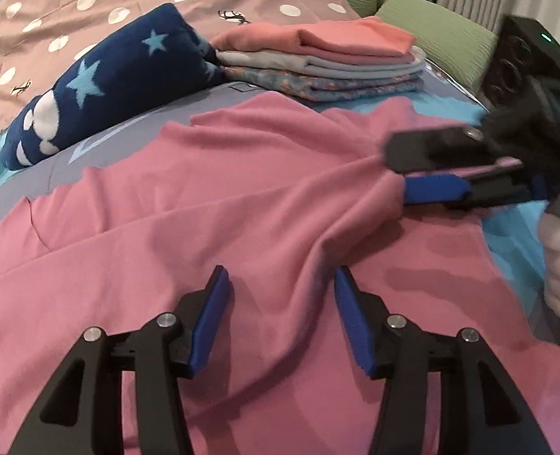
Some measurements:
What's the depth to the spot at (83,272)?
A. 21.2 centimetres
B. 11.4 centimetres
B. 11.4 centimetres
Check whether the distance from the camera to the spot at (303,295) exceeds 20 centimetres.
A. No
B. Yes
A. No
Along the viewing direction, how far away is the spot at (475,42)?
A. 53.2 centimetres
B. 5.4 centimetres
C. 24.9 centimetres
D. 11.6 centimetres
A. 53.2 centimetres
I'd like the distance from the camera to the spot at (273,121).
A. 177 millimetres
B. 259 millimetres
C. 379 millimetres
A. 177 millimetres
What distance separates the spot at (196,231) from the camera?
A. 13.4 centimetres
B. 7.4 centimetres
A. 13.4 centimetres
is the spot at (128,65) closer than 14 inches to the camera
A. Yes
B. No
A. Yes
